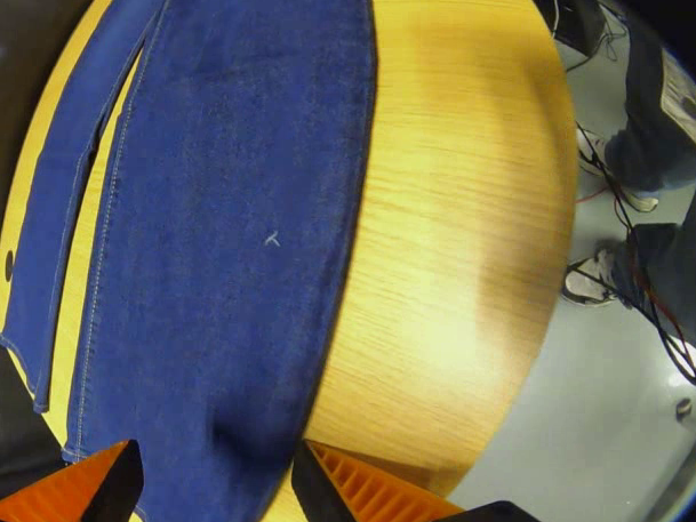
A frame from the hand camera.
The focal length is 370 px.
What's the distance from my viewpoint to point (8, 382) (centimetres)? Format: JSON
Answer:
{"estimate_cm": 48}
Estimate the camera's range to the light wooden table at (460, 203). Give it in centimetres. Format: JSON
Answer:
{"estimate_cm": 13}
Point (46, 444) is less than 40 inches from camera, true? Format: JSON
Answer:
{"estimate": true}
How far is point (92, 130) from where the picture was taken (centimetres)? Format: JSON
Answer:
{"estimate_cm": 27}
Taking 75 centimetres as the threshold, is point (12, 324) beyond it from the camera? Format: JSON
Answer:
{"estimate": false}
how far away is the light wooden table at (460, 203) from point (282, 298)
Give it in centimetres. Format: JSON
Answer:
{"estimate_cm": 8}
